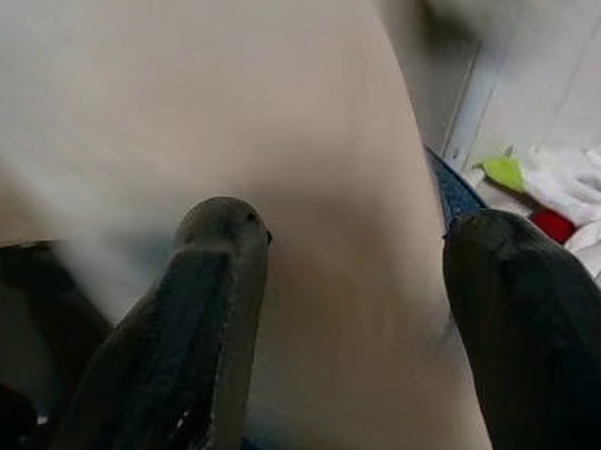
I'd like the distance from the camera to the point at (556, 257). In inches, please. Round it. about 3 inches
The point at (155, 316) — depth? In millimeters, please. about 67 millimeters
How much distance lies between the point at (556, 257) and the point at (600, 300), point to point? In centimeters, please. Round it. about 1 centimeter
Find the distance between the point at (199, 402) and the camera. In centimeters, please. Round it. about 6 centimeters
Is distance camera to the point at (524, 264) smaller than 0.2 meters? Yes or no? yes
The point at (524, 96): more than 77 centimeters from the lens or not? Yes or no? no
